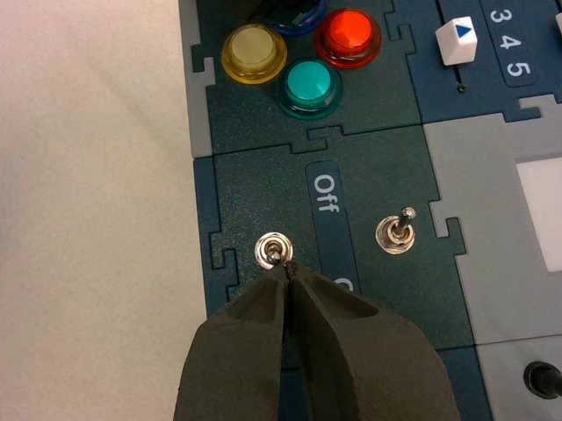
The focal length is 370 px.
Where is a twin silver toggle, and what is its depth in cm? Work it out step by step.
Pixel: (397, 233)
Edge pixels: (377, 244), (412, 226)
Span in the image = √((412 − 377)² + (244 − 226)²) = 39 px
Physical span ≈ 1.7 cm
Distance from the camera = focal length × physical span ÷ span in the image = 370 × 1.7 ÷ 39 = 16.1 cm
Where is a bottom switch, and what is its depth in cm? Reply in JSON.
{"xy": [274, 251], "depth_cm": 16.7}
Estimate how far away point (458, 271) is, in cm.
16.0
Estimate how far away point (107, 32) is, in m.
0.308
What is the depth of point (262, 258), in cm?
16.7
